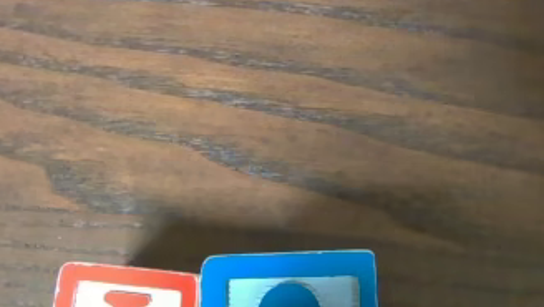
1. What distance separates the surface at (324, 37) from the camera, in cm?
14.7 centimetres
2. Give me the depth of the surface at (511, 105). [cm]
13.5 centimetres
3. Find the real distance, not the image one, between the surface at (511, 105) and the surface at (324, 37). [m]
0.052 metres
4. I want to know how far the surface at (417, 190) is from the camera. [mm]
133 millimetres
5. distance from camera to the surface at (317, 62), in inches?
5.7 inches
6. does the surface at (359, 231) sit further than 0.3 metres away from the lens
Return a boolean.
false
